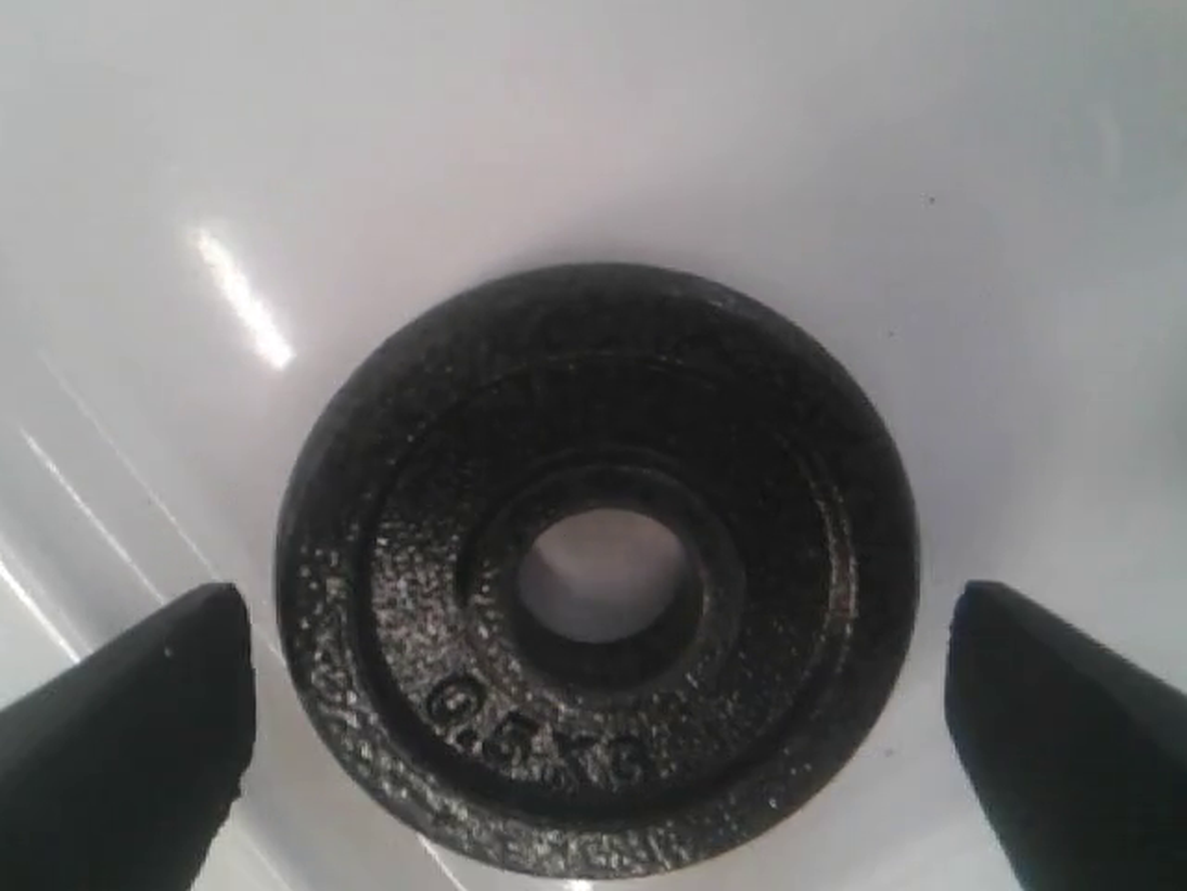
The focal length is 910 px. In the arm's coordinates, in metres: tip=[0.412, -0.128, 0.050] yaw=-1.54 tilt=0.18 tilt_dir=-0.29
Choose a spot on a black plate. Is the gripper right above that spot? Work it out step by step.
Black plate: at (598, 567)
Going straight down, the gripper lands at: (591, 577)
Error right in the picture ≈ 0.001 m
Error up in the picture ≈ 0.002 m
Picture right, in the arm's axes = (cos(yaw), sin(yaw)) = (cos(-1.54), sin(-1.54)) = (0.031, -1.000)
Picture up, in the arm's axes = (-sin(yaw), cos(yaw)) = (1.000, 0.031)
Move = error right × picture right + error up × picture up = 0.001 × (0.031, -1.000) + 0.002 × (1.000, 0.031) = (0.002, -0.001) m
Target = tip + move = (0.412, -0.128) + (0.002, -0.001) = (0.414, -0.129) m
Distance to move = √(0.002² + (-0.001)²) = 0.002 m
Lined up (within 0.02 m)? 0.002 < 0.02, so yes
